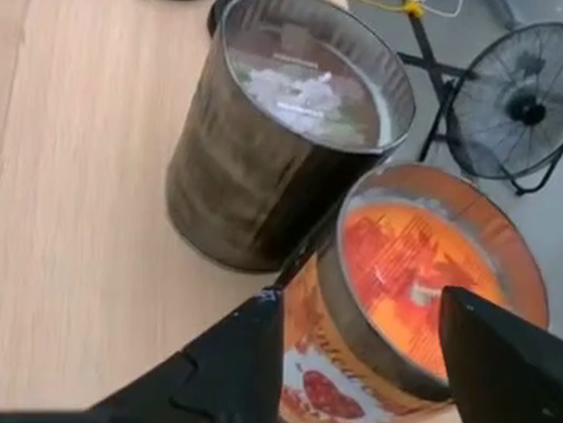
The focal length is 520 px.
1. I'd like the distance from the camera to the orange can located at x=411, y=303. Roughly is fine.
16 centimeters.
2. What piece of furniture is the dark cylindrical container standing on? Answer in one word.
Table
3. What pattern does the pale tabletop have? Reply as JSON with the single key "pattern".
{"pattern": "wood grain"}
4. What's the range from the camera to the spot at pixel x=490, y=343? Roughly is fine.
Estimated at 8 centimeters.
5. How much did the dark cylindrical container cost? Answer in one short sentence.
The photo can't tell me what it cost.
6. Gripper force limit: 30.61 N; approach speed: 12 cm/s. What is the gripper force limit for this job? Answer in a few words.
30.61 N
